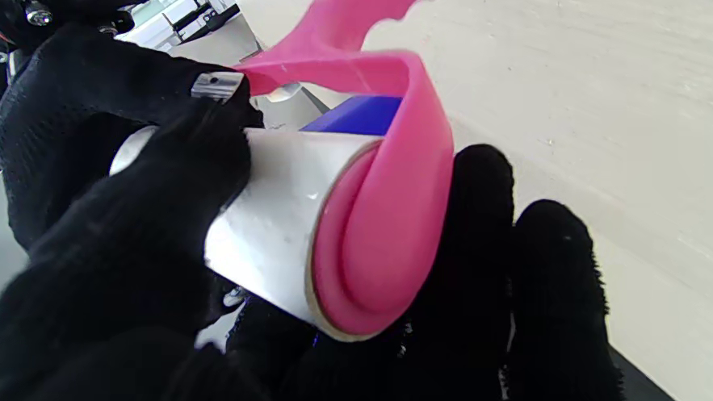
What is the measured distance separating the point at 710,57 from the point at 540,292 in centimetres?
14.1

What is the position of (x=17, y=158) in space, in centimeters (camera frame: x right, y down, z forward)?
(-12.3, -1.5, 14.6)

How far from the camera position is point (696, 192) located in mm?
231

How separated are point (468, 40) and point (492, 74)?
0.091 ft

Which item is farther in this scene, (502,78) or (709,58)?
(502,78)

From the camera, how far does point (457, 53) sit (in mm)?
320

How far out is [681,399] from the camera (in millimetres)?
386

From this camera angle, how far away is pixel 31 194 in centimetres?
14.8

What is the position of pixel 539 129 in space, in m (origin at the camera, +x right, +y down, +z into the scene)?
(0.117, -0.047, 0.300)

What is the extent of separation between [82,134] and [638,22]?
0.223 metres

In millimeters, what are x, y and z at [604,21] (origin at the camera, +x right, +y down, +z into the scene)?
(110, -80, 206)

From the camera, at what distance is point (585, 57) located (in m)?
0.228

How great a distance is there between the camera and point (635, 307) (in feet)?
1.146

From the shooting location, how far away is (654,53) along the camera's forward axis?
0.197m

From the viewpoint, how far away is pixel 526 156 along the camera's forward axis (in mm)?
336

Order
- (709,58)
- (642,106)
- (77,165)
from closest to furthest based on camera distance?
(77,165), (709,58), (642,106)

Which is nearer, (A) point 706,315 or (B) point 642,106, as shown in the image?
(B) point 642,106

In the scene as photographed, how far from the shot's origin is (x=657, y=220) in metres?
0.267

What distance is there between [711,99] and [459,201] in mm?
145

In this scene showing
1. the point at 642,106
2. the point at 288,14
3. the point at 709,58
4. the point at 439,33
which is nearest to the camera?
the point at 709,58

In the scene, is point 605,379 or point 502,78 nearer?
point 605,379

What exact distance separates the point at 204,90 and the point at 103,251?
0.257 feet

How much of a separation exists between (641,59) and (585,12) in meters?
0.032
